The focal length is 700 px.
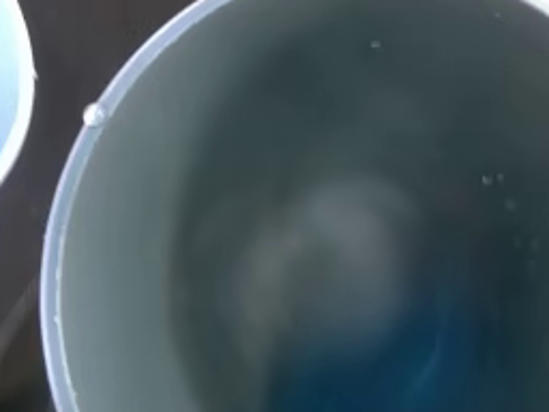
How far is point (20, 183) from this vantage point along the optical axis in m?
0.264

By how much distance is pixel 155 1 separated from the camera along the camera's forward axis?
0.309 m

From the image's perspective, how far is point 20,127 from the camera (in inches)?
6.11

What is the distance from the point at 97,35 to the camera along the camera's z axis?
0.945 ft

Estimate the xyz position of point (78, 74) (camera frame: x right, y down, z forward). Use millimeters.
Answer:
(-78, -52, 281)

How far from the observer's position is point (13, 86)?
0.157 metres

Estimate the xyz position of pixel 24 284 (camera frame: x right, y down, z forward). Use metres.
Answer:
(-0.094, 0.030, 0.265)

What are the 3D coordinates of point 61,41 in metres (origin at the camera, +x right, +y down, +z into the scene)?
(-0.083, -0.064, 0.276)

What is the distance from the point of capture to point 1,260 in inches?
10.15

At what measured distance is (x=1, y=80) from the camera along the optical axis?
0.527ft

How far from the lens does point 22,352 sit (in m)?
0.089

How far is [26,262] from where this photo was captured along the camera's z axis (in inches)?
10.44
